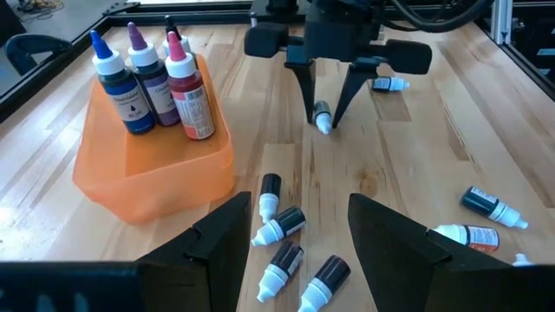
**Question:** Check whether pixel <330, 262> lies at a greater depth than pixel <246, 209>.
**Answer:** Yes

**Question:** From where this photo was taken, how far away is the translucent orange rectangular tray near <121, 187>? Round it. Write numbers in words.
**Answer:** Twenty-two centimetres

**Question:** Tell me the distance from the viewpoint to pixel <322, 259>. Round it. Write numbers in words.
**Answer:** Twenty-three centimetres

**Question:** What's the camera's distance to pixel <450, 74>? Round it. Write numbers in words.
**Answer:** Forty-two centimetres

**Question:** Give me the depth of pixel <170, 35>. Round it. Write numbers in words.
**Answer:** Twenty-six centimetres

